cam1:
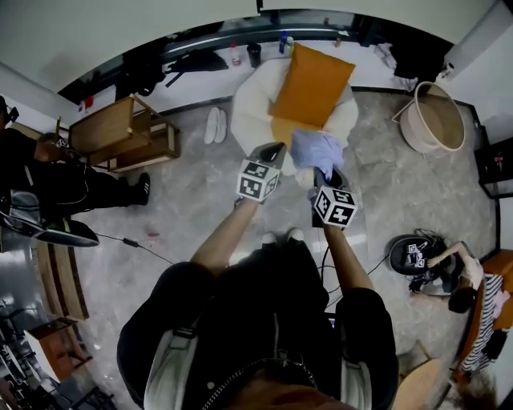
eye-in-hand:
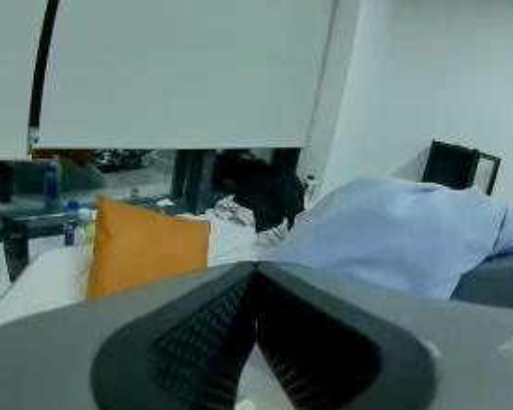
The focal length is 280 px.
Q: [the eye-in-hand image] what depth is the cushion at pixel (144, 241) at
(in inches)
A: 30.1
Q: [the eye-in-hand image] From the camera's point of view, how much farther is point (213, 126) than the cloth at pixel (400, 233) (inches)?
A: 45.1
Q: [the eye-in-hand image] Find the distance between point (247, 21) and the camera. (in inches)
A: 45.1
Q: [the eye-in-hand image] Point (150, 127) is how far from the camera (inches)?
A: 41.2
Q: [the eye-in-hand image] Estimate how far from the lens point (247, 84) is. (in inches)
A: 52.1
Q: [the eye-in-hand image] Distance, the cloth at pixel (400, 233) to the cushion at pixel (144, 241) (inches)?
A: 29.2
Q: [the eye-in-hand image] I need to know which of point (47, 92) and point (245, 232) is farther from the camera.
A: point (245, 232)
